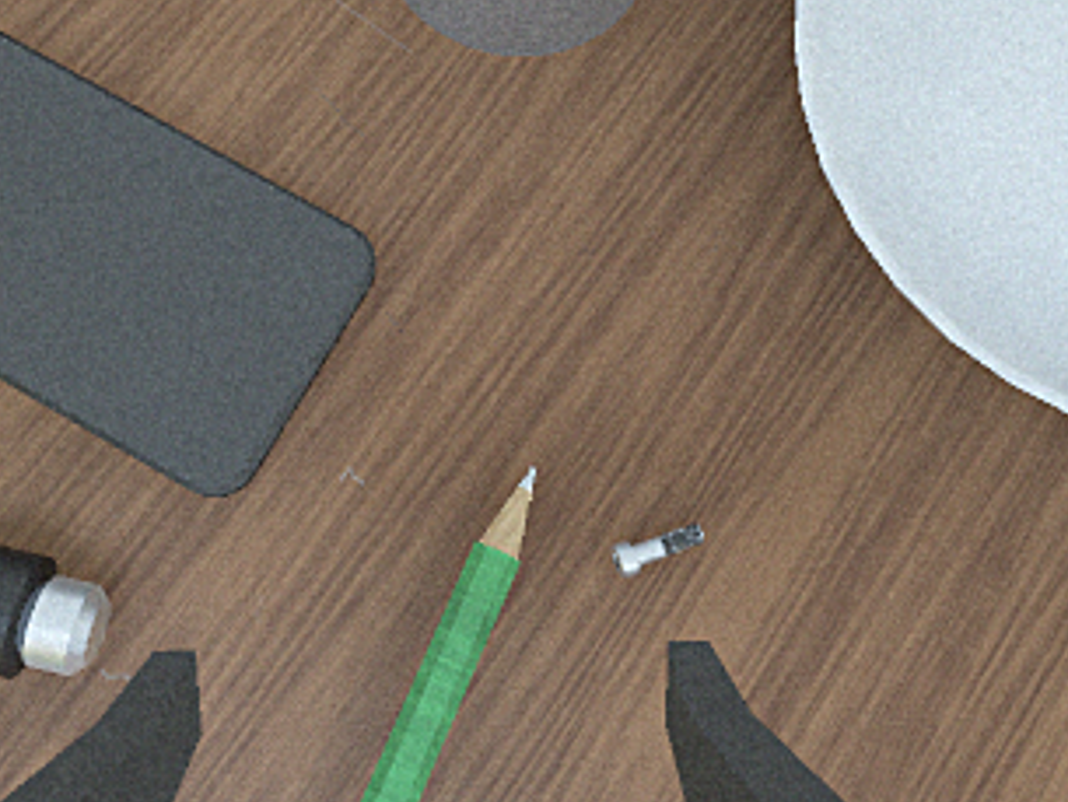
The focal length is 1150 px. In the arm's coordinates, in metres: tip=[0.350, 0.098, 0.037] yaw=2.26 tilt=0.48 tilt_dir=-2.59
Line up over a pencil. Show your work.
Pencil: at (421, 730)
Going straight down, the gripper lands at: (429, 659)
Gap right in the picture ≈ -0.001 m
Gap up in the picture ≈ -0.014 m
Picture right, in the arm's axes = (cos(yaw), sin(yaw)) = (cos(2.26), sin(2.26)) = (-0.636, 0.772)
Picture up, in the arm's axes = (-sin(yaw), cos(yaw)) = (-0.772, -0.636)
Move = gap right × picture right + gap up × picture up = -0.001 × (-0.636, 0.772) + (-0.014) × (-0.772, -0.636) = (0.011, 0.008) m
Target = tip + move = (0.350, 0.098) + (0.011, 0.008) = (0.361, 0.106) m
Length of the move = √(0.011² + 0.008²) = 0.014 m
Already lined up (within 0.02 m)? 0.014 < 0.02, so yes
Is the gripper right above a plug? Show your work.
Plug: at (8, 614)
Going straight down, the gripper lands at: (429, 659)
Gap right in the picture ≈ -0.082 m
Gap up in the picture ≈ 0.011 m
Picture right, in the arm's axes = (cos(yaw), sin(yaw)) = (cos(2.26), sin(2.26)) = (-0.636, 0.772)
Picture up, in the arm's axes = (-sin(yaw), cos(yaw)) = (-0.772, -0.636)
Move = gap right × picture right + gap up × picture up = -0.082 × (-0.636, 0.772) + 0.011 × (-0.772, -0.636) = (0.044, -0.070) m
Target = tip + move = (0.350, 0.098) + (0.044, -0.070) = (0.394, 0.028) m
Length of the move = √(0.044² + (-0.070)²) = 0.083 m
Lined up (within 0.02 m)? 0.083 ≥ 0.02, so no
